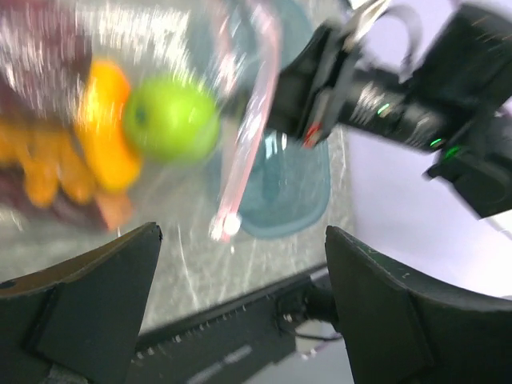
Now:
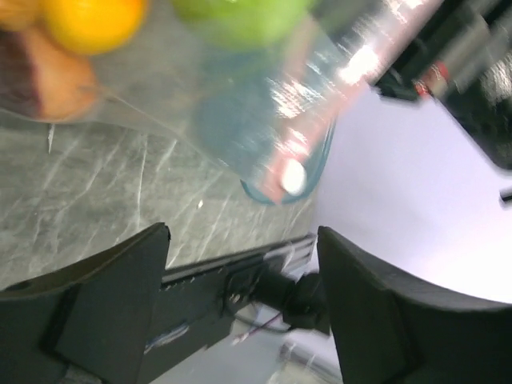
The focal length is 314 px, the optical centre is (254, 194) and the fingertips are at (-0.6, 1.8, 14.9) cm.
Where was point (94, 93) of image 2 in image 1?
[131, 209]
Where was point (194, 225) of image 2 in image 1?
[232, 266]
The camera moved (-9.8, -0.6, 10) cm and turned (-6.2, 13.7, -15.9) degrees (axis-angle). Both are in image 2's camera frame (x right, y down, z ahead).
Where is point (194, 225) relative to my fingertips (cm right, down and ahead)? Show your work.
Match in image 1: (232, 266)
Lens distortion: small
With the camera's turn undone = (232, 266) rotated by (6.2, -13.7, 15.9) degrees = (140, 214)
Shift in x = 140 - 194 = -54 px
Pixels from centre = 140 - 254 = -114 px
Depth = (focal length * move right - pixels from centre * move ahead) / shift = (314 * (-9.8) - (-114) * 10) / (-54) = (-3077.2 - (-1140)) / (-54) = -1937.2 / (-54) = 35.9 cm
Right of the camera = (x - centre x) * depth / focal length = (194 - 254) * 35.9 / 314 = -6.9 cm
Down from the camera = (y - centre y) * depth / focal length = (225 - 194) * 35.9 / 314 = 3.5 cm
Offset = (right, down, depth) - fingertips = (-6.9, 3.5, 35.9) - (-0.6, 1.8, 14.9) = (-6.3, 1.7, 21.0) cm
Would the fingertips close on that exact spot? no
